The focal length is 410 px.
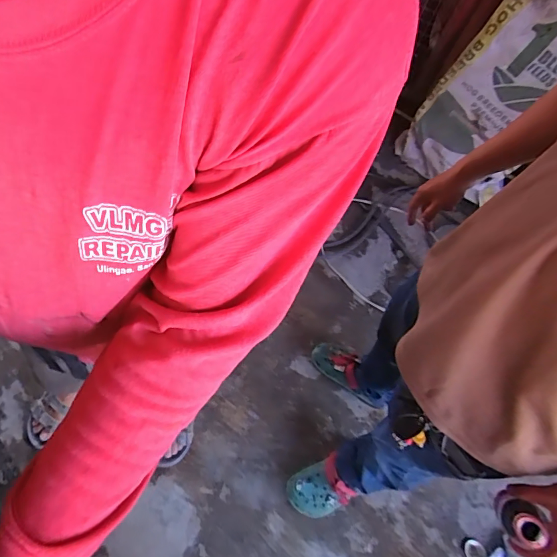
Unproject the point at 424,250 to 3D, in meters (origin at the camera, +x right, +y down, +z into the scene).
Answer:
(0.592, -0.136, 1.795)

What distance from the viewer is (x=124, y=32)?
154 millimetres

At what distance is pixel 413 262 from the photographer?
178.6 centimetres

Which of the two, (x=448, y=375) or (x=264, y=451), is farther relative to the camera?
(x=264, y=451)

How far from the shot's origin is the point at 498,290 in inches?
19.70

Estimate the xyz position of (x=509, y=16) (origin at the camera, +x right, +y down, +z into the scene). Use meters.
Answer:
(0.827, -0.955, 1.462)

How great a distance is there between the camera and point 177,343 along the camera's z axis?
12.61 inches

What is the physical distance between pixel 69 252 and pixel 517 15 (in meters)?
1.793

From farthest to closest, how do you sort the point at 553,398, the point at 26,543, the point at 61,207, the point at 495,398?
the point at 495,398, the point at 553,398, the point at 26,543, the point at 61,207

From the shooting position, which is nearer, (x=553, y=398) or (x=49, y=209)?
(x=49, y=209)

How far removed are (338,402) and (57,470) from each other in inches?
47.85

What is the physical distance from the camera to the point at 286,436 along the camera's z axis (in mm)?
1323

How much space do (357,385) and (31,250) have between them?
1196 mm

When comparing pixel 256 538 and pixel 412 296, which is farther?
pixel 256 538

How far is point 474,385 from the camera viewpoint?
58.4 centimetres

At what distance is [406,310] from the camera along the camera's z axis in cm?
83.9

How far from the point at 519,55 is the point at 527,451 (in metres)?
1.450

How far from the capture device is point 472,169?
726 millimetres

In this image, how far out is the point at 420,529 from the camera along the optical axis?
130.0 centimetres

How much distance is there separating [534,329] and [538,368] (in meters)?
0.048

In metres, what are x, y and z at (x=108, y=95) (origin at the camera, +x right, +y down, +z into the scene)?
(-0.081, -0.087, 0.174)

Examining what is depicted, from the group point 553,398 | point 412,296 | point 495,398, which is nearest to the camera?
point 553,398

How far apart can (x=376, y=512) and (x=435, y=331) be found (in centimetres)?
89.7
